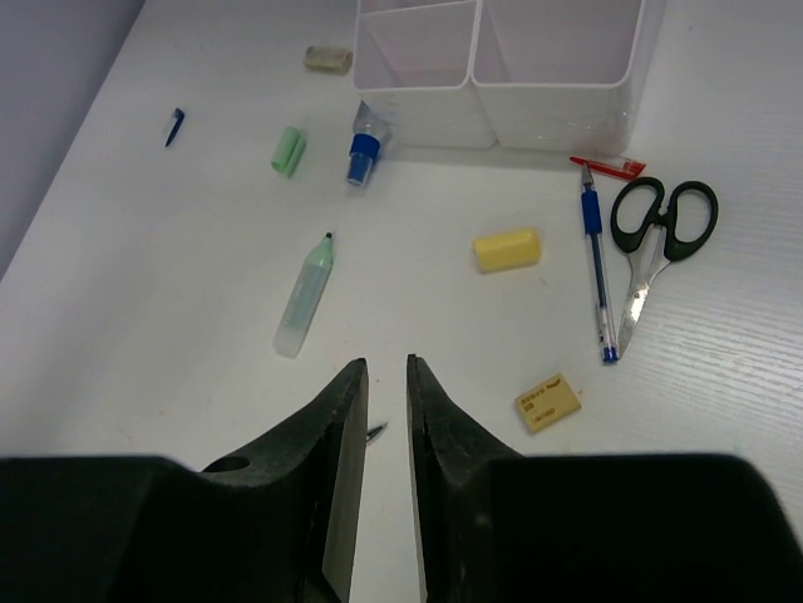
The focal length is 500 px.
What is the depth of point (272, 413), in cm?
38.5
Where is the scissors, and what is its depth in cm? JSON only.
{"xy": [675, 250], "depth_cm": 29.2}
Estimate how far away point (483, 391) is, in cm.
31.9
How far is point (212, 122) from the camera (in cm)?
54.0
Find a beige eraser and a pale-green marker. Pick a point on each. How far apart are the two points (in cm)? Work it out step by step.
Beige eraser: pixel (550, 401), depth ≈ 28.9 cm
Pale-green marker: pixel (316, 269), depth ≈ 39.7 cm
Offset in the image plane ≈ 17.7 cm
Depth offset = 39.7 - 28.9 = 10.8 cm
Total distance = √(offset in the image plane² + depth offset²) = √(17.7² + 10.8²) = 20.7 cm
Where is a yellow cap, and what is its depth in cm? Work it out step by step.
Location: (511, 250)
Edge pixels: (477, 258), (539, 244)
Size in the image = √((539 - 477)² + (258 - 244)²) = 64 px
Real size ≈ 4.1 cm
Depth = focal length × real size / size in the image = 500 × 4.1 / 64 = 32.0 cm
